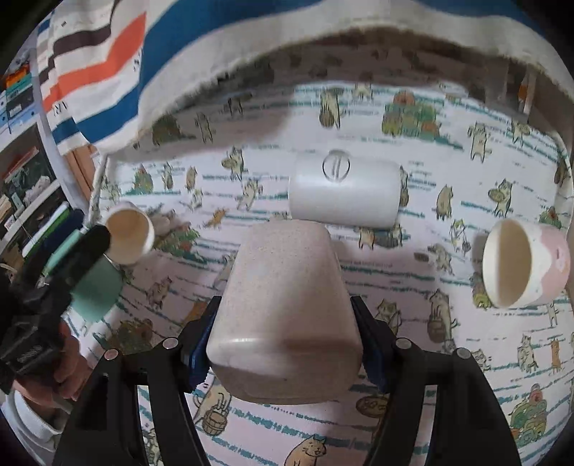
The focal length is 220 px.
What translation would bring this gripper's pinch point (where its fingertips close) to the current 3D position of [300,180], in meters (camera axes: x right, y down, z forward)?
(0.012, -0.097, 0.080)

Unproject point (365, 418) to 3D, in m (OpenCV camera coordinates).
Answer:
(0.052, 0.116, 0.103)

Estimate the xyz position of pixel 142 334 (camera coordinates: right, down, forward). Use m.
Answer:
(-0.145, 0.093, 0.171)

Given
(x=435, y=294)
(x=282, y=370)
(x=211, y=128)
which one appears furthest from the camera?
(x=211, y=128)

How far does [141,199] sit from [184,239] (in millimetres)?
244

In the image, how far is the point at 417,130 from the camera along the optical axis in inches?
8.05

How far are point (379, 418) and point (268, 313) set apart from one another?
114 millimetres

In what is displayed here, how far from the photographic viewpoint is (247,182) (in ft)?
1.046

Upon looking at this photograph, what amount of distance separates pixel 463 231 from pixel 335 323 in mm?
249

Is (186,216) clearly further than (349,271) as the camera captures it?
Yes

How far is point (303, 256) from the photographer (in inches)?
4.26

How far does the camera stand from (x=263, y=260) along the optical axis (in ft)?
0.352

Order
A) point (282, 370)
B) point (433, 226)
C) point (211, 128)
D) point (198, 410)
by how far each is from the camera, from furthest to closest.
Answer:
point (211, 128) → point (433, 226) → point (198, 410) → point (282, 370)

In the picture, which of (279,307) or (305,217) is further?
(305,217)

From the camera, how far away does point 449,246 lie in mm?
210

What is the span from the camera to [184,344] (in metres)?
0.073

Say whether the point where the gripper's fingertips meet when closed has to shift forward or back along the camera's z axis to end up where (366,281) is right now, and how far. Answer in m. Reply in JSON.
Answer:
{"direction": "forward", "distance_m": 0.059}

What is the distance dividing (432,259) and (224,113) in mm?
327

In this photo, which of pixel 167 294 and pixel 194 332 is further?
pixel 167 294

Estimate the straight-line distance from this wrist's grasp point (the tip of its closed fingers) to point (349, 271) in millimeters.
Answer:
91

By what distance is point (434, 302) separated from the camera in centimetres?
15.7

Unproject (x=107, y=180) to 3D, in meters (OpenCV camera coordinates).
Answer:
(-0.433, -0.149, 0.386)

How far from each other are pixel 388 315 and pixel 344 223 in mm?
109

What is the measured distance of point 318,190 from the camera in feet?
0.678

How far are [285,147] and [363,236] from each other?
0.520 ft

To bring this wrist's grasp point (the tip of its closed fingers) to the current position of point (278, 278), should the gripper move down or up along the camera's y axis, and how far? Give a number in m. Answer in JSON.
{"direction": "up", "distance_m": 0.020}

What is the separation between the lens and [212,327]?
0.082 meters
